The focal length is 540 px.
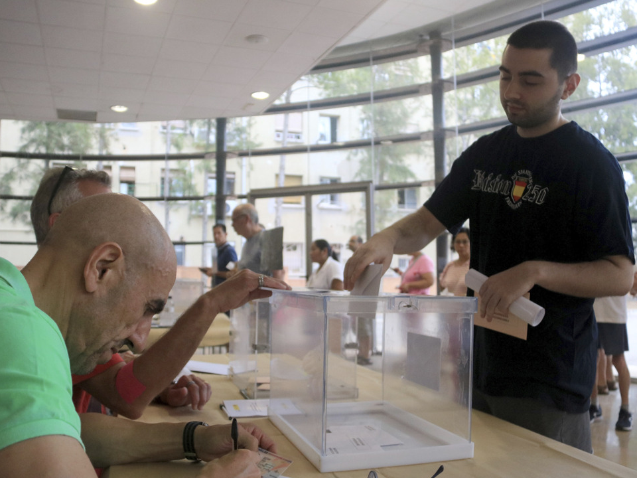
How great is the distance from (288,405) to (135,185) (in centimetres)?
838

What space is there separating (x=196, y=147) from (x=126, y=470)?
26.6 ft

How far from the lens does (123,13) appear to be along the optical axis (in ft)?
15.0

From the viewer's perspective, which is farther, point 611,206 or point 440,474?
point 611,206

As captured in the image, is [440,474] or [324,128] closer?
[440,474]

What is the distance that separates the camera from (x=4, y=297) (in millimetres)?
663

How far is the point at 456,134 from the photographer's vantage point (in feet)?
21.7

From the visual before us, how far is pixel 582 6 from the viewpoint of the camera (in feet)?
18.2

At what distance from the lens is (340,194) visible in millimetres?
7472

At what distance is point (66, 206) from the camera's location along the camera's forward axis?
157 centimetres

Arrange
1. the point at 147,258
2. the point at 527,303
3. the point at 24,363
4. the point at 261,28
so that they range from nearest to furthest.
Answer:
the point at 24,363
the point at 147,258
the point at 527,303
the point at 261,28

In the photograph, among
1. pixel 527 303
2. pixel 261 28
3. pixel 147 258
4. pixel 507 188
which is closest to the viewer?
pixel 147 258

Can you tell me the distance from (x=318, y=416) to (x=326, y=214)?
6.54m

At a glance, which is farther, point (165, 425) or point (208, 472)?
point (165, 425)

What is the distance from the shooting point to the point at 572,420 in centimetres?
123

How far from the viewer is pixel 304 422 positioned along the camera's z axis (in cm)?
109

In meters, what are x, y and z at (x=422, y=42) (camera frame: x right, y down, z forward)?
(1.31, -2.49, 6.81)

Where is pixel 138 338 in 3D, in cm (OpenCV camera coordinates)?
(-32, 18, 96)

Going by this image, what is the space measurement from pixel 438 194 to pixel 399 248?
0.22m

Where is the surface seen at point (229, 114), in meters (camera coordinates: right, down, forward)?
(-1.30, -1.81, 7.79)

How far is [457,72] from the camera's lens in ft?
22.0

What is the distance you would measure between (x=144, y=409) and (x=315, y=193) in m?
6.10

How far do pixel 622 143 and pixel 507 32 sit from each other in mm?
1835
